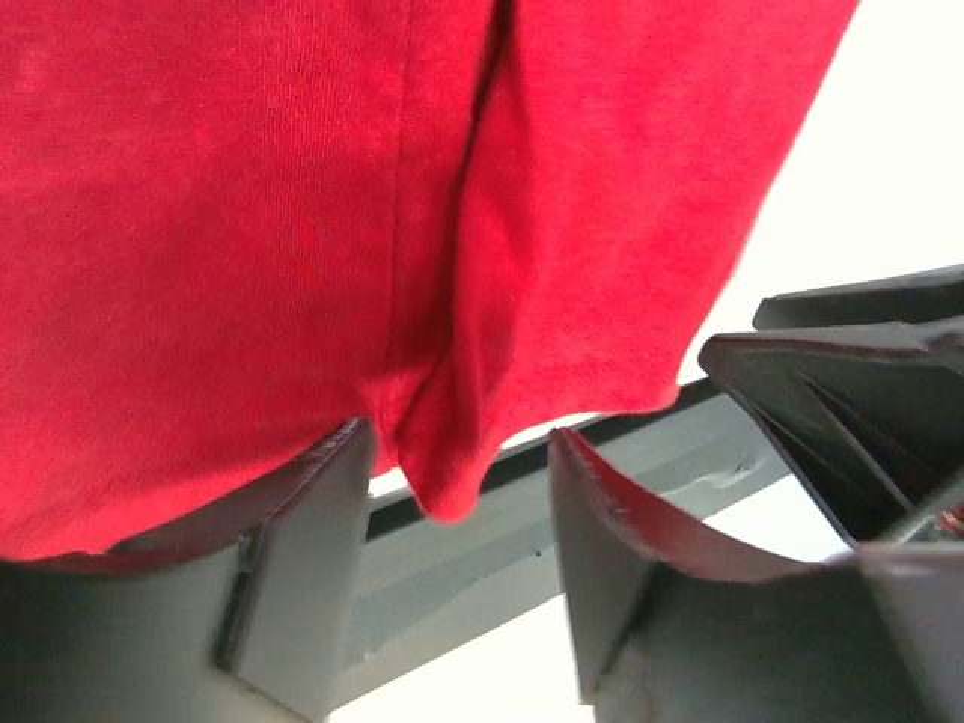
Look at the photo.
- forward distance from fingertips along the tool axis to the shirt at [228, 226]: 1.0 cm
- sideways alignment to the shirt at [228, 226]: left: 4.3 cm
